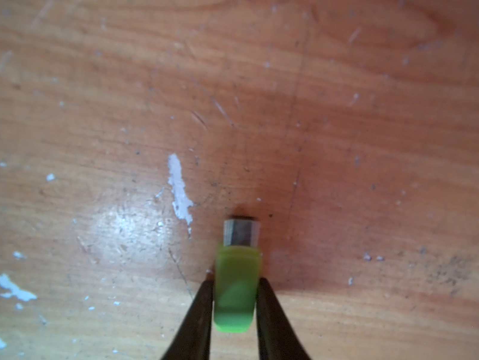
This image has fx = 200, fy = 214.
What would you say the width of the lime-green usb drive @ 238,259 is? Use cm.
Looks like 1.9 centimeters.
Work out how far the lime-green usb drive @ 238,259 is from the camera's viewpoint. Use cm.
Estimated at 8.3 centimeters.
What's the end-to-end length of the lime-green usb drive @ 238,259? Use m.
About 0.048 meters, I think.
